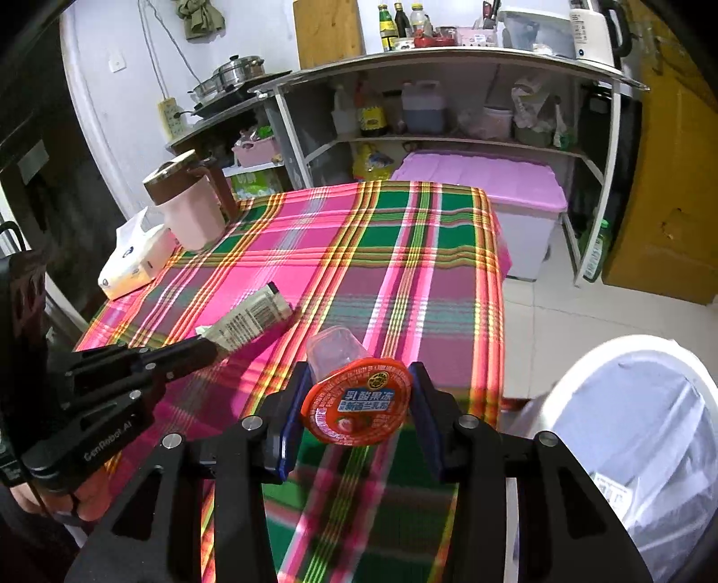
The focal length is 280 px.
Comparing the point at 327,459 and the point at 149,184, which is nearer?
the point at 327,459

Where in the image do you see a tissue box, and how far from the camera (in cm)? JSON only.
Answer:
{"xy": [135, 265], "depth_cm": 30.0}

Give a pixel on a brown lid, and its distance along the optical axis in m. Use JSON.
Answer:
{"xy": [173, 182], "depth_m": 0.271}

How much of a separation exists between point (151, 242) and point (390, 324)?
1.231 ft

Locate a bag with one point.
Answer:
(628,426)

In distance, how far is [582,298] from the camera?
0.716 meters

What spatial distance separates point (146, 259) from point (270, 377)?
11.82 inches

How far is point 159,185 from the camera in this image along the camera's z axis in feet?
0.876

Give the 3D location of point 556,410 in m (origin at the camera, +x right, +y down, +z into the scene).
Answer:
(0.113, 0.061, 0.117)

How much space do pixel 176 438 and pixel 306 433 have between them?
101mm

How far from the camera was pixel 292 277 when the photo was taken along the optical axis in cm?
25.8

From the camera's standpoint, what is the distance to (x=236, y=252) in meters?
0.321

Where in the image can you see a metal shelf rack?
(449, 63)

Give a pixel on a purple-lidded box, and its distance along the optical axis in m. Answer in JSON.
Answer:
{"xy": [485, 180], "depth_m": 0.699}

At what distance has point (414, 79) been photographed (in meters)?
0.799

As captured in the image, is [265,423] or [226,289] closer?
[265,423]

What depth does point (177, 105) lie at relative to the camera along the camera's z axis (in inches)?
36.04

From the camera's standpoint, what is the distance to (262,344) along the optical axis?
8.25 inches

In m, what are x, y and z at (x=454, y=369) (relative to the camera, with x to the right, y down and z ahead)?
(0.061, 0.042, 0.161)

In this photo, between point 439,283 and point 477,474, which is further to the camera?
point 439,283

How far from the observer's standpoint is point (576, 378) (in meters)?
0.125

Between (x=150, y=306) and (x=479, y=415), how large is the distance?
38.2 cm

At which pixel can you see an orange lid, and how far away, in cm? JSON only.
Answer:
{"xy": [357, 406], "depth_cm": 9.8}
